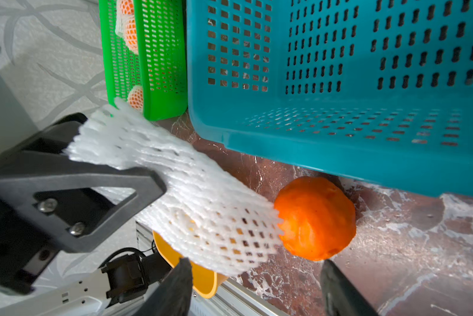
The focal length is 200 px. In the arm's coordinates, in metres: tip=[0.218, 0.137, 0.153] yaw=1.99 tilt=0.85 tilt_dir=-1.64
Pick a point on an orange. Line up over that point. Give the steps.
Orange: at (318, 226)
Where the gripper would land: (341, 209)
Error right in the image ≈ -0.010 m
Error up in the image ≈ -0.011 m
Image right, in the arm's axes = (cos(yaw), sin(yaw)) = (cos(1.99), sin(1.99)) = (-0.407, 0.913)
Image up, in the arm's axes = (-sin(yaw), cos(yaw)) = (-0.913, -0.407)
Move = error right * image right + error up * image up = -0.010 * (-0.407, 0.913) + (-0.011) * (-0.913, -0.407) = (0.014, -0.005) m
Target = tip + move = (0.218, 0.137) + (0.014, -0.005) = (0.232, 0.132) m
Length of the move = sqrt(0.014^2 + (-0.005)^2) = 0.015 m
Lined up before the move (within 0.02 m)? 0.015 < 0.02, so yes
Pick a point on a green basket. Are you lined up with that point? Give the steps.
Green basket: at (155, 69)
Where the gripper would land: (341, 209)
Error right in the image ≈ -0.300 m
Error up in the image ≈ 0.154 m
Image right, in the arm's axes = (cos(yaw), sin(yaw)) = (cos(1.99), sin(1.99)) = (-0.407, 0.913)
Image up, in the arm's axes = (-sin(yaw), cos(yaw)) = (-0.913, -0.407)
Move = error right * image right + error up * image up = -0.300 * (-0.407, 0.913) + 0.154 * (-0.913, -0.407) = (-0.019, -0.337) m
Target = tip + move = (0.218, 0.137) + (-0.019, -0.337) = (0.199, -0.200) m
Length of the move = sqrt((-0.019)^2 + (-0.337)^2) = 0.338 m
Lined up (within 0.02 m)? 0.338 >= 0.02, so no
